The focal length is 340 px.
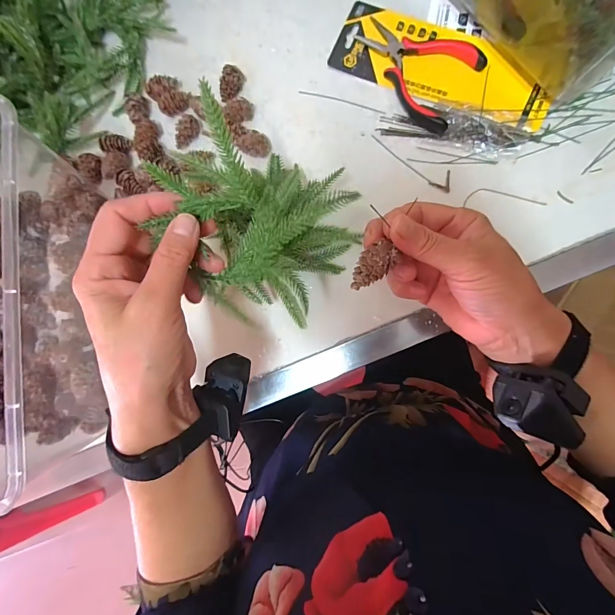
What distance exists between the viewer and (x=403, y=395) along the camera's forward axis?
0.385 m

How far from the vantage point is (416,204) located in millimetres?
230

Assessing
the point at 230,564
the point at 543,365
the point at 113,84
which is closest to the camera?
the point at 543,365

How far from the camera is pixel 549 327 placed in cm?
21.7

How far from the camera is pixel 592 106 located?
1.055 ft

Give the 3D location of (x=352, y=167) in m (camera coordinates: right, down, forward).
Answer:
(0.047, -0.147, 0.354)

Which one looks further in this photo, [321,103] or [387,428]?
[321,103]

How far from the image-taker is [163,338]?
18.8 cm

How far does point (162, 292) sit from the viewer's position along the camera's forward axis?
7.42 inches

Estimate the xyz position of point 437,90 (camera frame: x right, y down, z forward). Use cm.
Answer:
(13.1, -22.0, 34.2)

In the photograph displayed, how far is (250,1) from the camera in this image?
1.250 feet

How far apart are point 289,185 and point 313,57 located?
0.204 metres

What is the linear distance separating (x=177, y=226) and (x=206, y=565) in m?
0.257

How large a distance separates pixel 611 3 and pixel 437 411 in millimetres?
353

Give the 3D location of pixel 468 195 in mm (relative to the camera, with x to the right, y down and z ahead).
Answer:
(158, -110, 331)

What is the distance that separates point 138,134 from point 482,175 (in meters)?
0.363

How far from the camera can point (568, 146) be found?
32.2cm

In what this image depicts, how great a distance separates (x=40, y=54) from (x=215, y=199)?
348mm

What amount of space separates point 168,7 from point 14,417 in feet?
1.488

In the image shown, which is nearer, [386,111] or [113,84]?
[386,111]

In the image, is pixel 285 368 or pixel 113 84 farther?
pixel 113 84

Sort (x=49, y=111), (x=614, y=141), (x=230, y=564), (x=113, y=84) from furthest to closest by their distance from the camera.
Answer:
(x=113, y=84) → (x=49, y=111) → (x=614, y=141) → (x=230, y=564)

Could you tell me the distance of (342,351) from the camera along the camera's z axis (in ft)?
1.137
